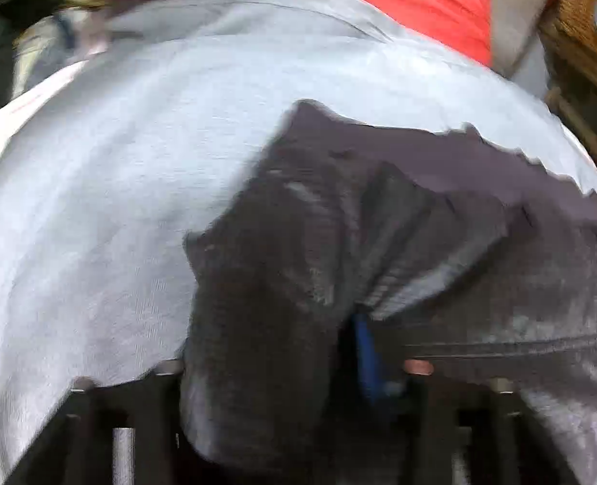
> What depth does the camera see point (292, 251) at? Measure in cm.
Depth: 12.0 cm.
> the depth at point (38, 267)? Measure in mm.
137 mm.
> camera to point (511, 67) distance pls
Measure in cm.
I'd say 66.2 cm.
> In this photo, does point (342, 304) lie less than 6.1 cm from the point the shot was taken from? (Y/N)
N
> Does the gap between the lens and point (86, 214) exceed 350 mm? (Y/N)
N
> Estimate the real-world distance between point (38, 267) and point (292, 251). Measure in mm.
About 171 mm.
